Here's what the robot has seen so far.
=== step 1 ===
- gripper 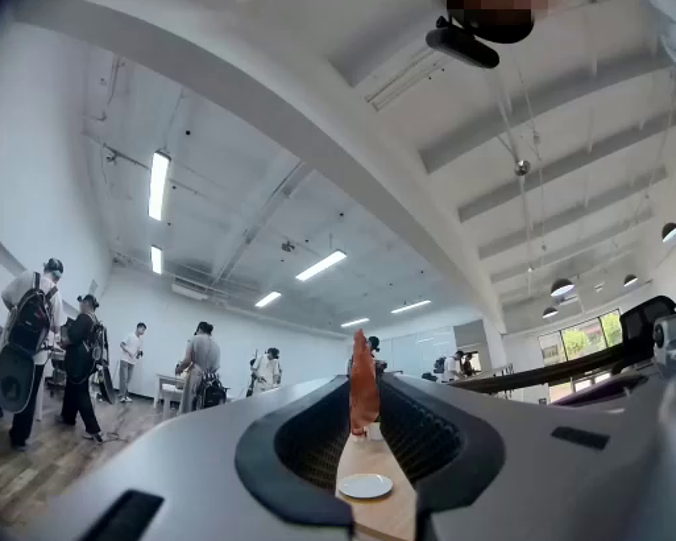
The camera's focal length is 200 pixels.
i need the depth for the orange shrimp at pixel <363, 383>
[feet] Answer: 0.3 feet
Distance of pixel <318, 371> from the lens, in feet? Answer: 20.5 feet
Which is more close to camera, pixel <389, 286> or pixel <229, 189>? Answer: pixel <229, 189>
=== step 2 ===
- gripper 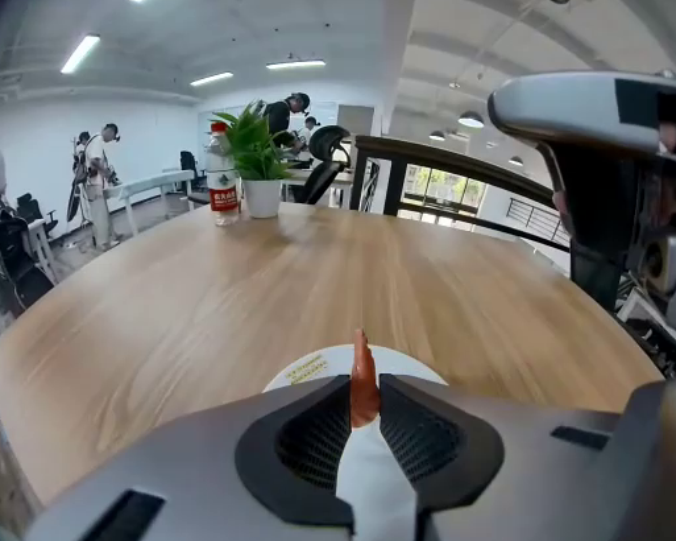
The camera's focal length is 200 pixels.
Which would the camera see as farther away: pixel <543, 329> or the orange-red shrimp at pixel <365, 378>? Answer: pixel <543, 329>
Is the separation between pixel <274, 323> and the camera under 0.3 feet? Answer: no
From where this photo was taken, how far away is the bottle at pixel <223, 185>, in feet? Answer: 1.3 feet
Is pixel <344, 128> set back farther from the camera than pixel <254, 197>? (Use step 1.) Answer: no
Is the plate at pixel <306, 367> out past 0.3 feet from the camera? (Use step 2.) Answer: yes
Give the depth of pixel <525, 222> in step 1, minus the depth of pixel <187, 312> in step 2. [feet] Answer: 10.0 feet
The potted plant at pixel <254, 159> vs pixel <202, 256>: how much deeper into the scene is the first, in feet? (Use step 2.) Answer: 0.3 feet
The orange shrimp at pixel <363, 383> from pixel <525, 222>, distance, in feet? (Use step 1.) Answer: 17.4 feet
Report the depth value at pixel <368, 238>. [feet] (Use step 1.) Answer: 13.2 feet
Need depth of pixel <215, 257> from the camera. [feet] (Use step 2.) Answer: 1.0 feet
